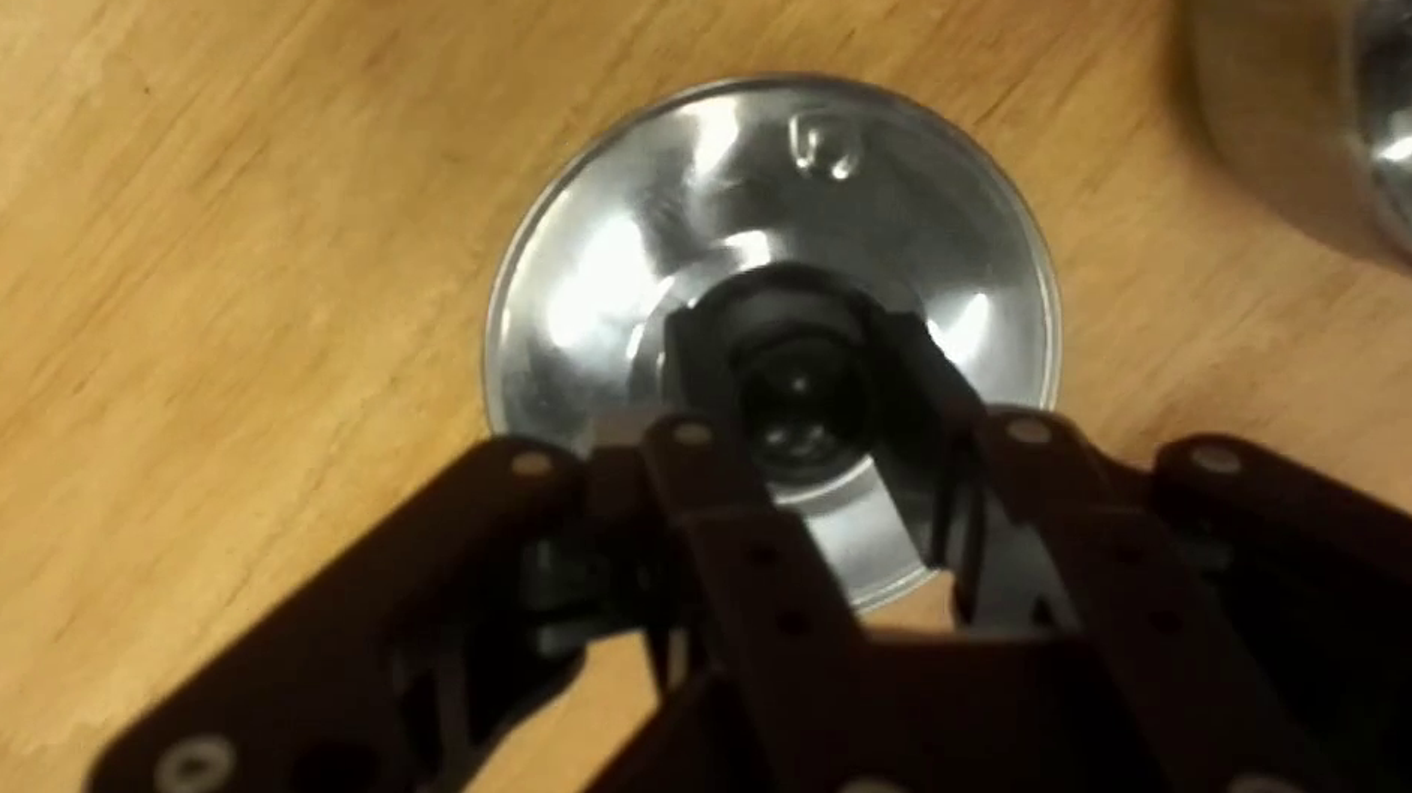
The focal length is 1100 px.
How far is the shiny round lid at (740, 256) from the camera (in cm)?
17.9
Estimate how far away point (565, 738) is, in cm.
27.3
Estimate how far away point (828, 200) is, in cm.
17.2
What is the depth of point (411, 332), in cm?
23.8
